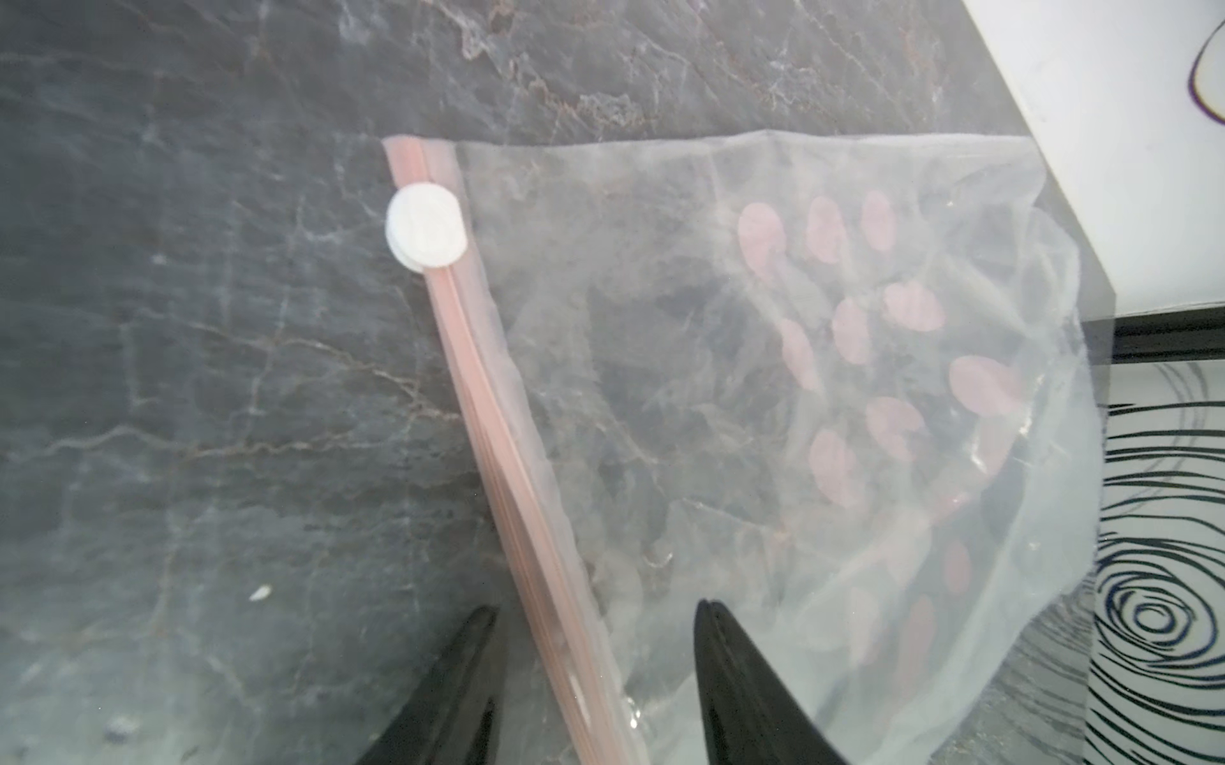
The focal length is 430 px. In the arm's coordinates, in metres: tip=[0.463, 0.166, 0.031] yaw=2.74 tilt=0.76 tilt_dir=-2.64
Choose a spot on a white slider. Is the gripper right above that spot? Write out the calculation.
White slider: at (427, 229)
Where the gripper would land: (573, 602)
Offset right in the image ≈ -0.040 m
Offset up in the image ≈ 0.081 m
Image right, in the arm's axes = (cos(yaw), sin(yaw)) = (cos(2.74), sin(2.74)) = (-0.920, 0.391)
Image up, in the arm's axes = (-sin(yaw), cos(yaw)) = (-0.391, -0.920)
Move = offset right × image right + offset up × image up = -0.040 × (-0.920, 0.391) + 0.081 × (-0.391, -0.920) = (0.005, -0.090) m
New position = tip + move = (0.463, 0.166) + (0.005, -0.090) = (0.468, 0.076) m
Length of the move = √(0.005² + (-0.090)²) = 0.090 m
Lined up (within 0.02 m)? 0.090 ≥ 0.02, so no
